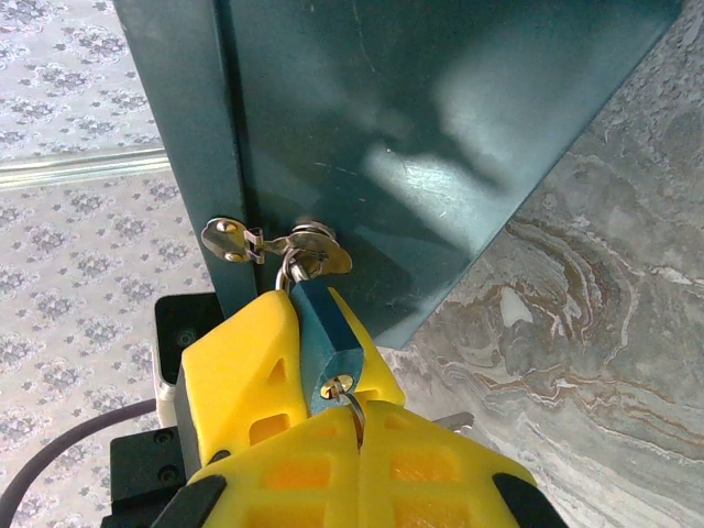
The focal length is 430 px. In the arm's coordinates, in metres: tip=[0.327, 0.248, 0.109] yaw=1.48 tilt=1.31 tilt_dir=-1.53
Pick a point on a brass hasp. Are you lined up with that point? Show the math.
Brass hasp: pixel (237, 239)
Going straight down, the gripper lands at: (688, 347)
Offset right in the picture ≈ -0.047 m
Offset up in the picture ≈ 0.024 m
Picture right, in the arm's axes = (cos(yaw), sin(yaw)) = (cos(1.48), sin(1.48)) = (0.091, 0.996)
Picture up, in the arm's axes = (-sin(yaw), cos(yaw)) = (-0.996, 0.091)
Move = offset right · picture right + offset up · picture up = -0.047 · (0.091, 0.996) + 0.024 · (-0.996, 0.091) = (-0.028, -0.045) m
Goal = tip + move = (0.327, 0.248) + (-0.028, -0.045) = (0.299, 0.203) m
Distance to move = √((-0.028)² + (-0.045)²) = 0.053 m
Lined up (within 0.02 m)? 0.053 ≥ 0.02, so no
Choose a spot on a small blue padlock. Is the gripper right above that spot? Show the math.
Small blue padlock: pixel (323, 330)
Going straight down, the gripper lands at: (688, 347)
Offset right in the picture ≈ -0.015 m
Offset up in the picture ≈ 0.016 m
Picture right, in the arm's axes = (cos(yaw), sin(yaw)) = (cos(1.48), sin(1.48)) = (0.091, 0.996)
Picture up, in the arm's axes = (-sin(yaw), cos(yaw)) = (-0.996, 0.091)
Move = offset right · picture right + offset up · picture up = -0.015 · (0.091, 0.996) + 0.016 · (-0.996, 0.091) = (-0.017, -0.013) m
Goal = tip + move = (0.327, 0.248) + (-0.017, -0.013) = (0.310, 0.235) m
Distance to move = √((-0.017)² + (-0.013)²) = 0.021 m
Lined up (within 0.02 m)? 0.021 ≥ 0.02, so no
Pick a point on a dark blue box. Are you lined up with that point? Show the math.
Dark blue box: pixel (439, 132)
Going straight down, the gripper lands at: (688, 347)
Offset right in the picture ≈ -0.024 m
Offset up in the picture ≈ 0.055 m
Picture right, in the arm's axes = (cos(yaw), sin(yaw)) = (cos(1.48), sin(1.48)) = (0.091, 0.996)
Picture up, in the arm's axes = (-sin(yaw), cos(yaw)) = (-0.996, 0.091)
Move = offset right · picture right + offset up · picture up = -0.024 · (0.091, 0.996) + 0.055 · (-0.996, 0.091) = (-0.057, -0.019) m
Goal = tip + move = (0.327, 0.248) + (-0.057, -0.019) = (0.270, 0.229) m
Distance to move = √((-0.057)² + (-0.019)²) = 0.060 m
Lined up (within 0.02 m)? 0.060 ≥ 0.02, so no
